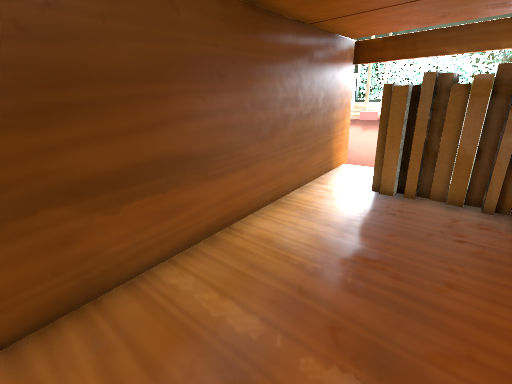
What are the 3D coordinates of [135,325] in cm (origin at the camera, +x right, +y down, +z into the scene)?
(-11.1, 12.3, 24.5)

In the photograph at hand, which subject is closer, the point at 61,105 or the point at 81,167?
the point at 61,105

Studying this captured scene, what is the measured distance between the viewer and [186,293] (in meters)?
0.28

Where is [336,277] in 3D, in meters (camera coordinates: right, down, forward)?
(0.090, 0.096, 0.297)

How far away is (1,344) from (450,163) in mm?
624

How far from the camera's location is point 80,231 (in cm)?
25.8

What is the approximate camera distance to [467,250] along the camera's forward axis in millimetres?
337

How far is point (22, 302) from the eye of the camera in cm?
23.2

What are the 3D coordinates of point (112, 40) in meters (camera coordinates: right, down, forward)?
(-0.135, -0.142, 0.249)

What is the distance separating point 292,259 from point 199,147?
0.620 ft

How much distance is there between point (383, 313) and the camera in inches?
9.71

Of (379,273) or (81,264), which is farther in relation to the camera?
(379,273)

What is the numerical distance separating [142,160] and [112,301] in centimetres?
15.2

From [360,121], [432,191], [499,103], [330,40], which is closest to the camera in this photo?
[499,103]

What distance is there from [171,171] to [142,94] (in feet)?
0.30

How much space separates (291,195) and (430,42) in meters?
0.46

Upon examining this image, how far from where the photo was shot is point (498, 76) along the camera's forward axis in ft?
1.29

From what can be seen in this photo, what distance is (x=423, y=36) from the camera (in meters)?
0.58

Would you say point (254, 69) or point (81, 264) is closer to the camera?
point (81, 264)

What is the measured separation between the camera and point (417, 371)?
0.20m

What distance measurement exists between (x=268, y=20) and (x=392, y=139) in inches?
11.68

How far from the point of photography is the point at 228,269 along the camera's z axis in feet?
1.05

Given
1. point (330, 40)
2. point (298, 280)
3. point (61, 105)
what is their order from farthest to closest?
1. point (330, 40)
2. point (298, 280)
3. point (61, 105)
